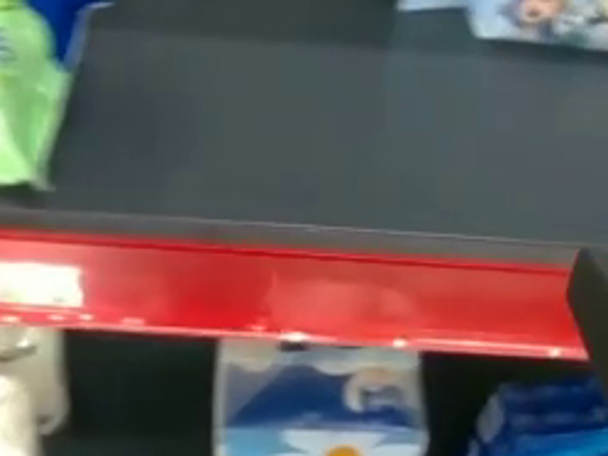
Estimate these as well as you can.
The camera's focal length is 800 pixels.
Seen from the camera, the point at (516, 206) lies at a depth of 35.3 centimeters.
Between the point at (467, 245) and the point at (25, 352), the object deeper in the scene is the point at (25, 352).
In the depth comparison of the point at (369, 13) and the point at (387, 215), the closer one is the point at (387, 215).
Looking through the camera, the point at (570, 132) is about 39.7 centimeters away.
The distance between the lens and the point at (245, 18) is 43.5 centimeters.
